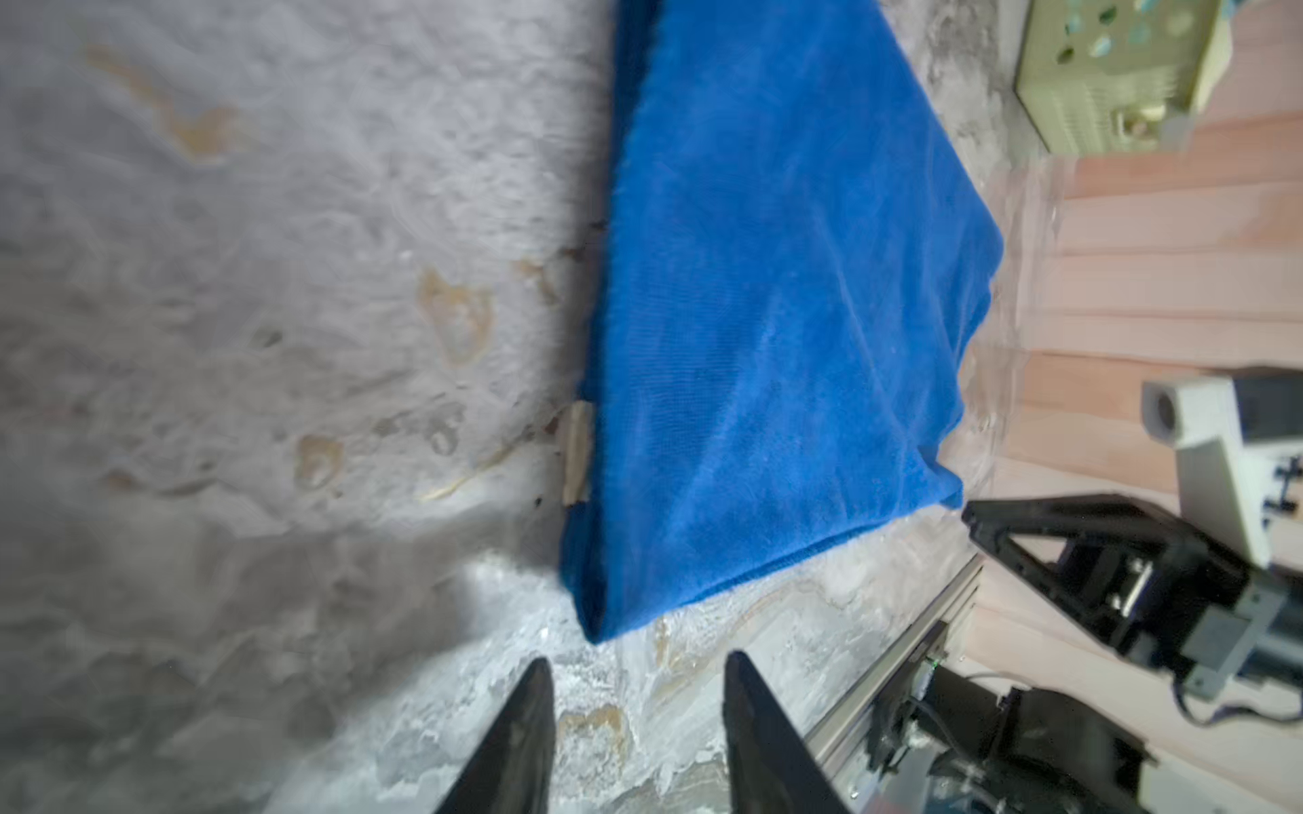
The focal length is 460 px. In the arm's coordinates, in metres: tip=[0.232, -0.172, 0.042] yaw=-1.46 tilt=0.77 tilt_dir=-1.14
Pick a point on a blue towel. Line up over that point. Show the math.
Blue towel: at (803, 252)
Spot straight below the gripper: (564, 620)
Gap right in the picture ≈ 0.084 m
Gap up in the picture ≈ 0.084 m
Picture right, in the arm's axes = (cos(yaw), sin(yaw)) = (cos(-1.46), sin(-1.46)) = (0.111, -0.994)
Picture up, in the arm's axes = (-sin(yaw), cos(yaw)) = (0.994, 0.111)
Move = gap right × picture right + gap up × picture up = 0.084 × (0.111, -0.994) + 0.084 × (0.994, 0.111) = (0.093, -0.074) m
Goal = tip + move = (0.232, -0.172) + (0.093, -0.074) = (0.325, -0.246) m
Distance to move = √(0.093² + (-0.074)²) = 0.119 m
Lined up before moving (within 0.02 m)? 0.119 ≥ 0.02, so no
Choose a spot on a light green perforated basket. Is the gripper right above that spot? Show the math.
Light green perforated basket: at (1115, 57)
Spot straight below the gripper: (564, 620)
Gap right in the picture ≈ 0.352 m
Gap up in the picture ≈ 0.195 m
Picture right, in the arm's axes = (cos(yaw), sin(yaw)) = (cos(-1.46), sin(-1.46)) = (0.111, -0.994)
Picture up, in the arm's axes = (-sin(yaw), cos(yaw)) = (0.994, 0.111)
Move = gap right × picture right + gap up × picture up = 0.352 × (0.111, -0.994) + 0.195 × (0.994, 0.111) = (0.233, -0.328) m
Goal = tip + move = (0.232, -0.172) + (0.233, -0.328) = (0.465, -0.500) m
Distance to move = √(0.233² + (-0.328)²) = 0.402 m
Lined up (within 0.02 m)? 0.402 ≥ 0.02, so no
